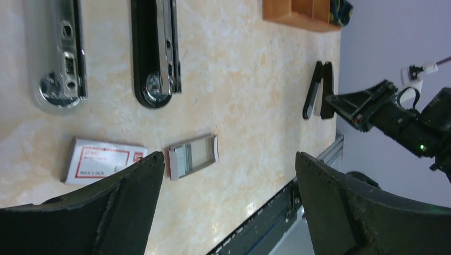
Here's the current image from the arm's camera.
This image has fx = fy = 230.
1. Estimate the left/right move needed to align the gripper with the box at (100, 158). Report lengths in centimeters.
11 cm to the left.
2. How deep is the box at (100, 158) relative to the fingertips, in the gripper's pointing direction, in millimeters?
27 mm.
